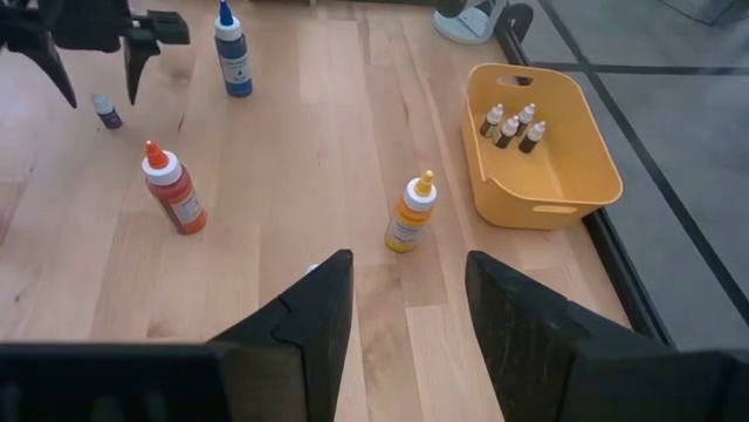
Looking at a see-through print of this image from the printed side, is the orange bottle seen at (167, 176) to the right or left of the yellow bottle seen at (412, 215)?
left
Tracing a straight line with your finger from the yellow bottle seen at (412, 215) toward the orange bottle seen at (167, 176), do you move left or right?
left
Scanning this image left to right, as in English, would you reach the yellow bin seen at (542, 188) before or after the centre?
after
Of the two upright gridlines in a rule-of-thirds overlay, which one, right or left, is more distant from the yellow bin seen at (542, 188)?
left
